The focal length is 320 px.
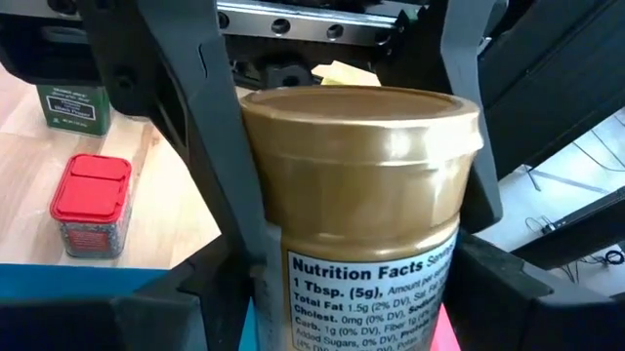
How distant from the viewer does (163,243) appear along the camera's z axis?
338mm

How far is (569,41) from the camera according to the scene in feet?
3.689

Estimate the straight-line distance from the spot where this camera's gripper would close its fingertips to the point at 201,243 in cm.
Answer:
28.8

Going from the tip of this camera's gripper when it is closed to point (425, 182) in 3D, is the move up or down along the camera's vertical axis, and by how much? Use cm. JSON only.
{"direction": "up", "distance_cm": 1.7}

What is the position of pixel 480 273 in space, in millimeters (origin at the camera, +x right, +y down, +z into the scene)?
(40, 23, 75)

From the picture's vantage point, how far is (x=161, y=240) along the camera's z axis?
33.9cm

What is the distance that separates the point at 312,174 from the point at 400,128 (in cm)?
1.9

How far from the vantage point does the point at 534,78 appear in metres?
1.259

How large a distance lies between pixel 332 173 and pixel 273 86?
79mm

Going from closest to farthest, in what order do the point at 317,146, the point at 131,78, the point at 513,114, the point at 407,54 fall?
1. the point at 317,146
2. the point at 131,78
3. the point at 407,54
4. the point at 513,114

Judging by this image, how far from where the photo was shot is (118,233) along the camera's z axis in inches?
11.21

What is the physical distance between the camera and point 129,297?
1.58 inches

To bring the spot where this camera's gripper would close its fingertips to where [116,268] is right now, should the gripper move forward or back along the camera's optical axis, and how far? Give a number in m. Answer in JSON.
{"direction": "forward", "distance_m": 0.136}

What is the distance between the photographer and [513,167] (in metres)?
1.802

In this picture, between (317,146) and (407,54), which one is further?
(407,54)

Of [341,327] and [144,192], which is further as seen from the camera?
[144,192]

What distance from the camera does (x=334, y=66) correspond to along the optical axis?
2.302ft

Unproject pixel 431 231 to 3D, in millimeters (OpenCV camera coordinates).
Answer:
(26, 12, 70)

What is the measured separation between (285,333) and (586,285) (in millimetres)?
2755

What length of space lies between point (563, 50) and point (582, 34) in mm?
65

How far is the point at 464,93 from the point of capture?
101 millimetres

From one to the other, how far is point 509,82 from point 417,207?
149.8cm

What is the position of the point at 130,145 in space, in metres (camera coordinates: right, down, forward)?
(-0.227, -0.038, 0.389)

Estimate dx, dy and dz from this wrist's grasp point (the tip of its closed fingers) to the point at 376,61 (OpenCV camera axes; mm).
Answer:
(16, -67, 25)

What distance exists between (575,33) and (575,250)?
0.837 meters

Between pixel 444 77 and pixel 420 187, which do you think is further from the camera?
pixel 444 77

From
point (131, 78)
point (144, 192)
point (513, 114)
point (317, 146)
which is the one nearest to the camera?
point (317, 146)
